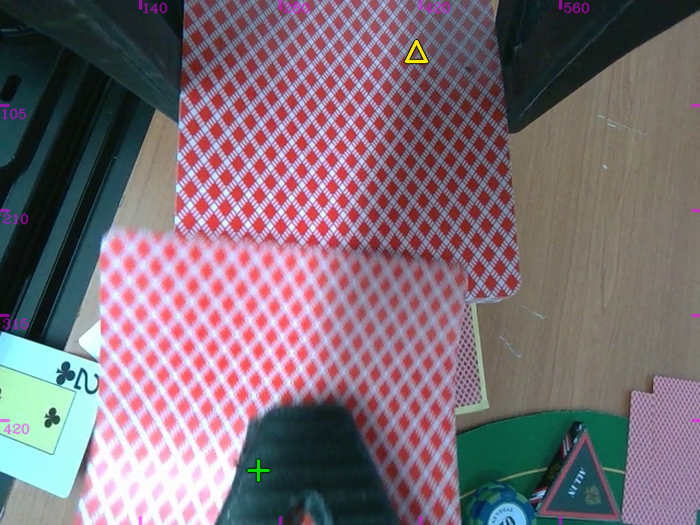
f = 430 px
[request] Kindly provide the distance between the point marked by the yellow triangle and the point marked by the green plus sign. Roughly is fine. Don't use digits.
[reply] eight centimetres
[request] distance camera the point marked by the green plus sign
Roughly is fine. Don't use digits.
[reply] six centimetres
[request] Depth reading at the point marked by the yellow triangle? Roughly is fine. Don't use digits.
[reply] eight centimetres
